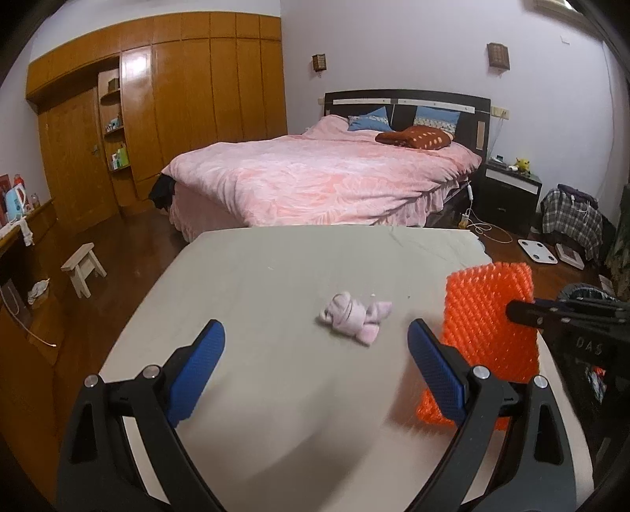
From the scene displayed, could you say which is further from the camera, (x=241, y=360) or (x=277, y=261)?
(x=277, y=261)

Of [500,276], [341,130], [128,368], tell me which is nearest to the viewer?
[500,276]

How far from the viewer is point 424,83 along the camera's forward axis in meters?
1.705

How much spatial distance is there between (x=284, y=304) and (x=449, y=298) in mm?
190

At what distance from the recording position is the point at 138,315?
0.276m

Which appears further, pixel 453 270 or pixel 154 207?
pixel 154 207

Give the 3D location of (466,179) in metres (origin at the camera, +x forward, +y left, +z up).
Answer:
(1.382, -1.033, 0.549)

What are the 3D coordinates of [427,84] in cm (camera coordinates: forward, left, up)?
(169.3, -105.4, 166.2)

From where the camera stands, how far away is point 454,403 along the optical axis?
59 millimetres

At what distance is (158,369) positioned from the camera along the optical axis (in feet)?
0.210

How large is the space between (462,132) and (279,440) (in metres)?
2.284

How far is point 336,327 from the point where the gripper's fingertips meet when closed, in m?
0.121

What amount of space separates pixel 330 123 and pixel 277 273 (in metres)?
2.421

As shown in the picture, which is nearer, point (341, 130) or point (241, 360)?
point (241, 360)

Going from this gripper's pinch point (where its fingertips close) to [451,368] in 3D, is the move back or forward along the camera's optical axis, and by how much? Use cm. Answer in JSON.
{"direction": "back", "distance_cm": 6.0}

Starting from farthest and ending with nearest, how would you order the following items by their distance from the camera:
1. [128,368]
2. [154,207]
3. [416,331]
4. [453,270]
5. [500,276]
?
[154,207]
[453,270]
[128,368]
[500,276]
[416,331]

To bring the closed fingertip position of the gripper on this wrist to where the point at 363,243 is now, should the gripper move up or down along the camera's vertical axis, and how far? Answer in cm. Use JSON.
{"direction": "up", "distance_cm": 6.0}

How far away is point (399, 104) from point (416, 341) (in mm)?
2552

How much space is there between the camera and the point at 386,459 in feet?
0.441

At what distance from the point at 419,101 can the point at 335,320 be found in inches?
94.08

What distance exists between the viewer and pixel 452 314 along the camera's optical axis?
190 mm

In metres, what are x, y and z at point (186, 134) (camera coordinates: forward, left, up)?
(2.335, 1.580, 1.501)

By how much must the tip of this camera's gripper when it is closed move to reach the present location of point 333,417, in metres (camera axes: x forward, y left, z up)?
(0.042, -0.014, -0.100)

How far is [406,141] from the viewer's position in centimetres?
141.4

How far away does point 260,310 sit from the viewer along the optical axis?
0.288 meters

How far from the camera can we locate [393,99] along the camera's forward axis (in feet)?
6.514

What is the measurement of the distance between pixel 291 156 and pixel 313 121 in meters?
2.382
